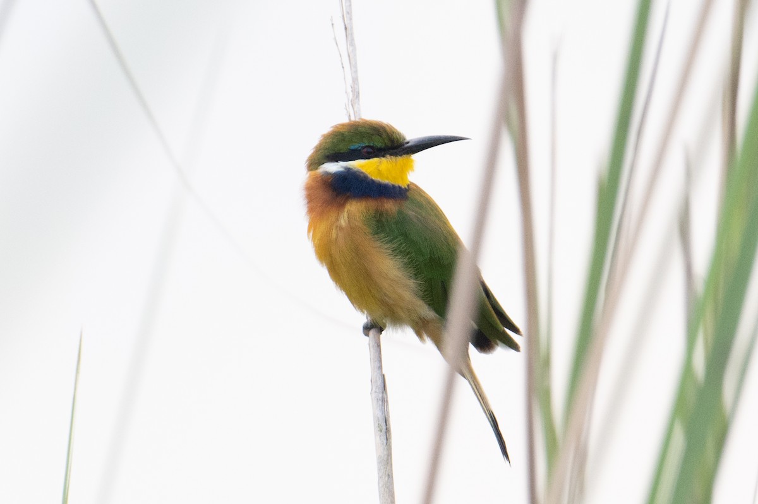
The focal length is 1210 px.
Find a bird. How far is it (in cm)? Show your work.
Pixel: (395, 240)
Opposite edges: (328, 131), (507, 461)
Size in pixels = sqrt((507 - 328)^2 + (461 - 131)^2) = 375 px
Actual size ≈ 13.7 cm
Distance = focal length * actual size / size in pixels = 1210 * 13.7 / 375 = 44.2 cm
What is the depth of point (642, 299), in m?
0.192
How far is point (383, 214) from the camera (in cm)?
44.1
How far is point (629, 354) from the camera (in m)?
0.191
